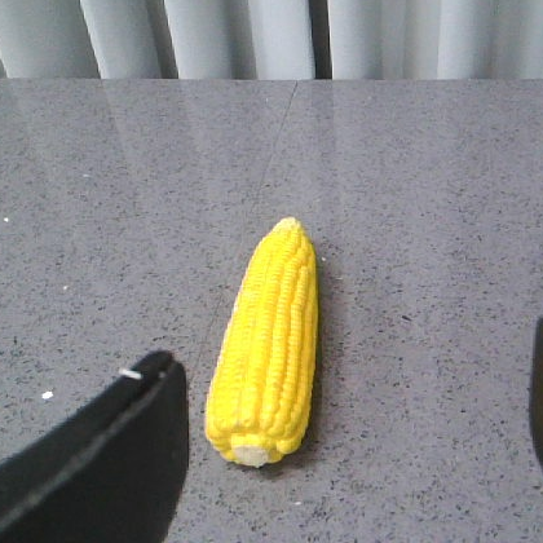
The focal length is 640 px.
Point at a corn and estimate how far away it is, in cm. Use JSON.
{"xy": [257, 406], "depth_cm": 30.0}
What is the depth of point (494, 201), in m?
0.498
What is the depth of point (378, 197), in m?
0.509
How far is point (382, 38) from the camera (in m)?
0.684
